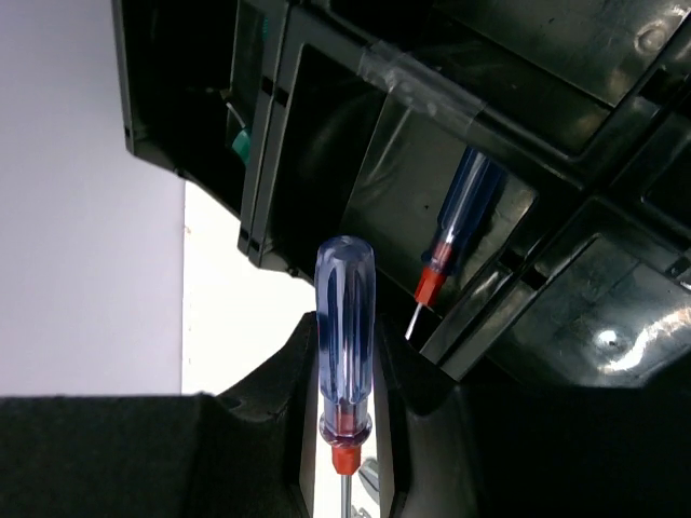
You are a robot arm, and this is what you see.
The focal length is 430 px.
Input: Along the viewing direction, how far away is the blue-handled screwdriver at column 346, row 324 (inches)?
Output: about 5.1 inches
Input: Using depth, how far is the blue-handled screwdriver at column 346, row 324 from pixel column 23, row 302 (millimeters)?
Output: about 347 millimeters
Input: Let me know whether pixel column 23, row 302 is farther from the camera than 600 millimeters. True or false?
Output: false
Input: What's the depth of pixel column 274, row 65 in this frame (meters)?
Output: about 0.171 meters
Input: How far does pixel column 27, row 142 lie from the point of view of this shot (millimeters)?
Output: about 275 millimeters
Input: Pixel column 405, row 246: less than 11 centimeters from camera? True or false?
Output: false
